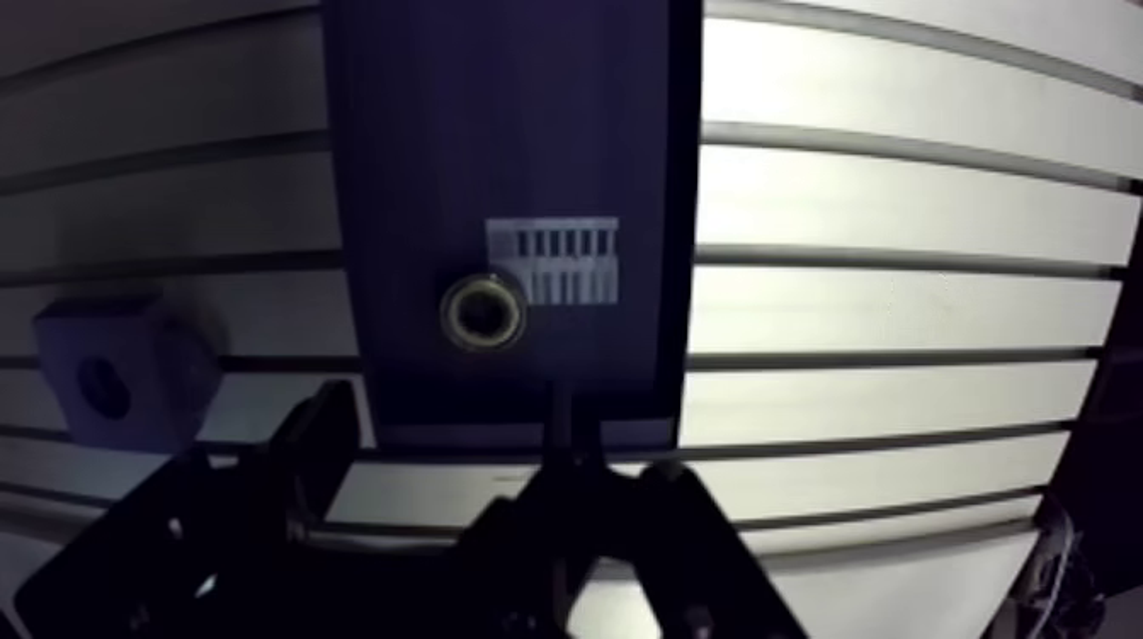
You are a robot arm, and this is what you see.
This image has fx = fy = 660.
- the white barcode label @ (557, 252) longest dimension: 50mm
- width of the white barcode label @ (557, 252) in scene: 35mm
- lens-to-white barcode label @ (557, 252) distance: 251mm
